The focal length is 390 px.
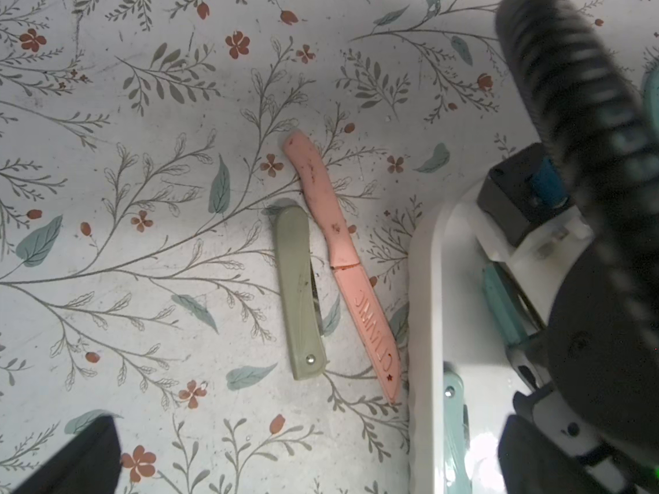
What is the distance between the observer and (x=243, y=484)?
244 mm

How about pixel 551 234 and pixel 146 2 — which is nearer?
pixel 551 234

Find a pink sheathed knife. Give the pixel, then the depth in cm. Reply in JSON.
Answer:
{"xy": [345, 264], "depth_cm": 25.1}

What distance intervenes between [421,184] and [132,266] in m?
0.194

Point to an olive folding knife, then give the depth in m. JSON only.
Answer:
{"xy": [298, 294], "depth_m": 0.242}

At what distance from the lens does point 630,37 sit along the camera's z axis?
299 millimetres

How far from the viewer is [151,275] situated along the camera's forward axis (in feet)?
0.777

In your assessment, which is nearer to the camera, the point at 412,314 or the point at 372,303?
the point at 412,314

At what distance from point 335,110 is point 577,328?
0.194 meters

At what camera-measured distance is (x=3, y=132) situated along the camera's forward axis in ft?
0.731

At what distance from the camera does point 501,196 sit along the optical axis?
0.596 feet

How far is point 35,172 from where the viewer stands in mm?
226

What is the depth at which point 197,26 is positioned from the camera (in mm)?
244

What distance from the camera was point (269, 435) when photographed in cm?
24.7

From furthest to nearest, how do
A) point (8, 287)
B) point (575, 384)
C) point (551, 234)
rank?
point (8, 287), point (551, 234), point (575, 384)

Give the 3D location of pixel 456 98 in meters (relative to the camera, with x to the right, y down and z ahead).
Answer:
(0.089, -0.099, 0.274)

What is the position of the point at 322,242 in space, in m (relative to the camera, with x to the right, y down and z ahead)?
(-0.005, -0.004, 0.255)

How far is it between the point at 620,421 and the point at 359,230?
0.181 m

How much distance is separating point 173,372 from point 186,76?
17.6 centimetres
